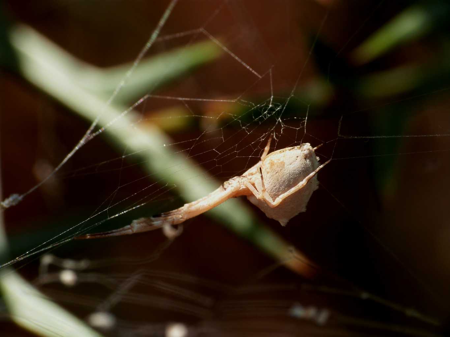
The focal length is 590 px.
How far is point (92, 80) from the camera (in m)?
0.04
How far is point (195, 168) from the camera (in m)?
0.03
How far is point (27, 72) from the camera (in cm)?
3.5
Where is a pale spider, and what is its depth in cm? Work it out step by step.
Location: (256, 184)
Edges: (76, 237), (328, 162)
Apparent span = √((328 − 76)² + (237 − 162)²) = 263 px
Real span ≈ 1.2 cm
Distance = focal length × real span ÷ apparent span = 590 × 1.2 ÷ 263 = 2.7 cm
